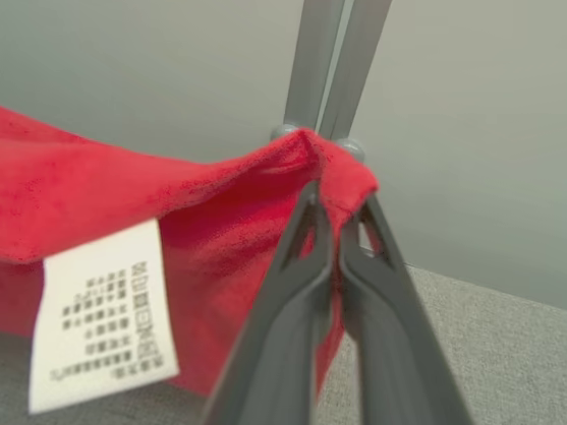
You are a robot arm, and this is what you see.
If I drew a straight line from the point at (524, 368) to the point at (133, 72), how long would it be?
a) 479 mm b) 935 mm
a)
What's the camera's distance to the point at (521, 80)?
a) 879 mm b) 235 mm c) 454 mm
c)
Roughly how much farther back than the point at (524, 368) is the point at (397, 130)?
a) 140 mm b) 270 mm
b)
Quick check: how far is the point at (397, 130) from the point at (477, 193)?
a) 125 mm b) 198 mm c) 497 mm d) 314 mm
a)
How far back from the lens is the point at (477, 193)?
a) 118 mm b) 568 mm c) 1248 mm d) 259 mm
b)
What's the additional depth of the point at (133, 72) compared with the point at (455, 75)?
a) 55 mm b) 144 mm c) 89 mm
c)
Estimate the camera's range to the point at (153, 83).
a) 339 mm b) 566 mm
b)
